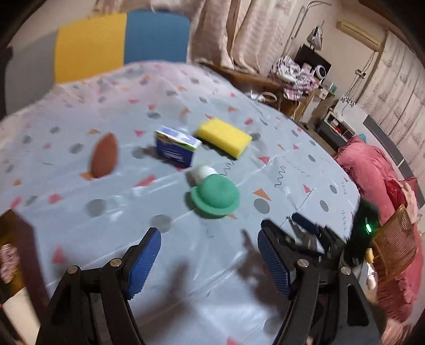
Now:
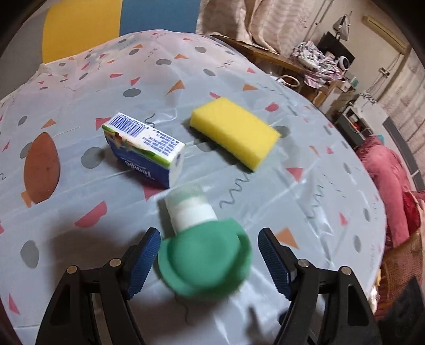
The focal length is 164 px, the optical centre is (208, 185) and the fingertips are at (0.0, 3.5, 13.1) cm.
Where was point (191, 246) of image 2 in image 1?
[209, 184]
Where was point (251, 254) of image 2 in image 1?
[240, 197]
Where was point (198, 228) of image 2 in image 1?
[212, 176]
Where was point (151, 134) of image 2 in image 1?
[184, 136]
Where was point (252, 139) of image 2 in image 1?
[234, 140]
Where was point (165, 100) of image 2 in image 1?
[180, 120]
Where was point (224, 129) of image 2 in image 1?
[218, 136]
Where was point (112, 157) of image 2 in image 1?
[153, 152]
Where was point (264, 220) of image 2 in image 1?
[246, 185]
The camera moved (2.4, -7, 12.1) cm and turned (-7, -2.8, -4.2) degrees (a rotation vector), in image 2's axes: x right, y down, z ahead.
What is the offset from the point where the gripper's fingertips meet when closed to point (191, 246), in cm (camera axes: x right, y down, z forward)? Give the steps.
In image 1: (209, 184)
Lens distortion: small
Without the rotation = (209, 184) rotated by (7, 2.8, 4.2) degrees = (218, 164)
Shift in y = 164 − 246 = -82 px
Pixels from centre = 164 − 185 = -21 px
Depth = (focal length × move down − pixels from centre × move ahead) ÷ shift = (164 × (-7) − (-21) × 12.1) ÷ (-82) = (-1148 − (-254.1)) ÷ (-82) = -893.9 ÷ (-82) = 10.9 cm
Right of the camera ≈ -1.2 cm
Down from the camera ≈ 4.3 cm
Offset = (right, down, depth) − fingertips = (-1.2, 4.3, 10.9) − (0.0, 3.5, 13.1) = (-1.2, 0.8, -2.2) cm
Would closing now pinch that exact spot? yes
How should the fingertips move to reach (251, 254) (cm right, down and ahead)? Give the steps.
In image 1: (240, 197)
Lens distortion: too large to triangulate
Depth ≈ 12.6 cm
Right of the camera ≈ 3.6 cm
Down from the camera ≈ 5.8 cm
Offset = (right, down, depth) − fingertips = (3.6, 5.8, 12.6) − (0.0, 3.5, 13.1) = (3.6, 2.3, -0.5) cm
Would closing now pinch that exact spot? no
